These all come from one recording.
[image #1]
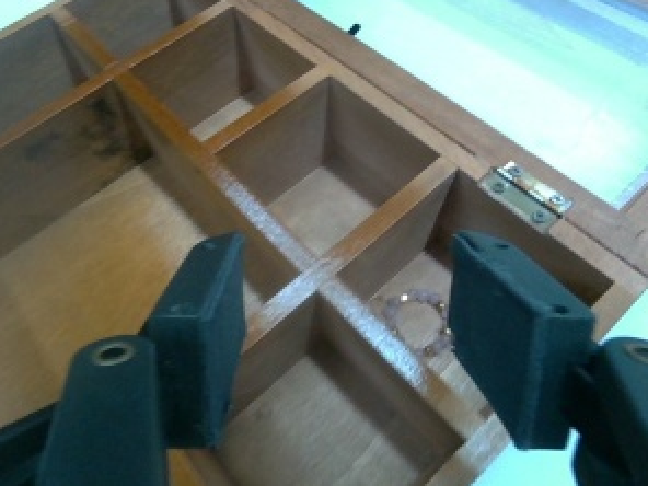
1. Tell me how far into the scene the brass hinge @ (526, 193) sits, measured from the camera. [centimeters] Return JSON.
{"value_cm": 15}
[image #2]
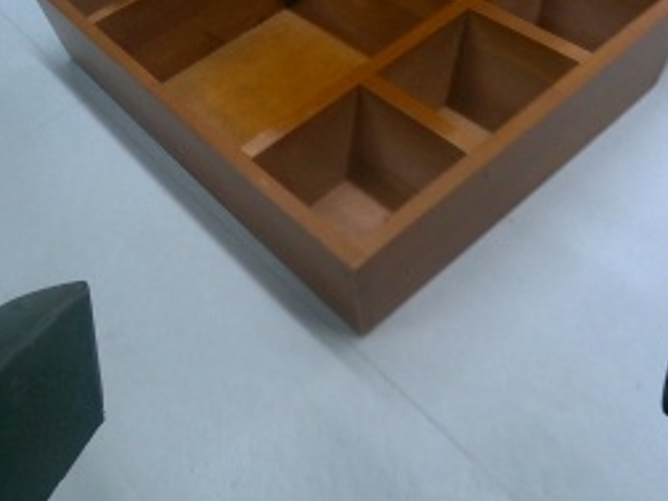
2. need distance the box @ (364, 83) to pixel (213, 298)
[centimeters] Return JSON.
{"value_cm": 11}
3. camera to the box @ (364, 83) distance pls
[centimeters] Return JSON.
{"value_cm": 23}
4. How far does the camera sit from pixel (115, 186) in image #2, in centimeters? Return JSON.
{"value_cm": 28}
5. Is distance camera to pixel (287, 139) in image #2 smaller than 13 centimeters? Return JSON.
{"value": false}
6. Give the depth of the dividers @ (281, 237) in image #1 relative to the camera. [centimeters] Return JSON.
{"value_cm": 15}
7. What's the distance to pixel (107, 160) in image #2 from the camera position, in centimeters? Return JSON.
{"value_cm": 29}
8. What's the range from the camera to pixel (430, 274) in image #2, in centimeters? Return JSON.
{"value_cm": 23}
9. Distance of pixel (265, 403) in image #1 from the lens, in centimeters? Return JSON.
{"value_cm": 17}
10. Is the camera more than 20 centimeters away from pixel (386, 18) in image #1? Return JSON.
{"value": true}
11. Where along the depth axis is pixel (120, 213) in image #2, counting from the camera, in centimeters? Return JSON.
{"value_cm": 27}
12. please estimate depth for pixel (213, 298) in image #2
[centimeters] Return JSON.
{"value_cm": 24}
